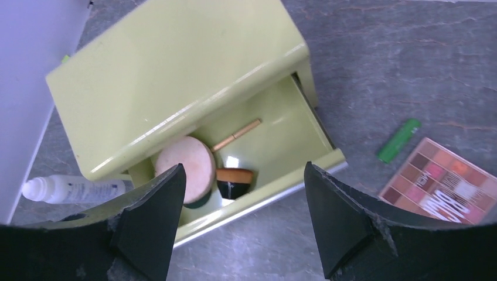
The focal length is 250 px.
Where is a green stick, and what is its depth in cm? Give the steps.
Pixel: (398, 140)
Opposite edges: (381, 160), (418, 120)
Apparent span = √((418 - 381)² + (160 - 120)²) = 54 px
Actual span ≈ 7.0 cm
Distance from the camera = focal length · actual span / apparent span = 250 · 7.0 / 54 = 32.4 cm
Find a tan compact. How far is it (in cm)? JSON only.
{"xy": [187, 158], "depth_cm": 33.5}
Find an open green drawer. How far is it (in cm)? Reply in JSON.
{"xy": [328, 158], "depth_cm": 24.7}
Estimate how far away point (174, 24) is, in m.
0.260
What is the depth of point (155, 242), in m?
0.101
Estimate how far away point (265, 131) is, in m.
0.330
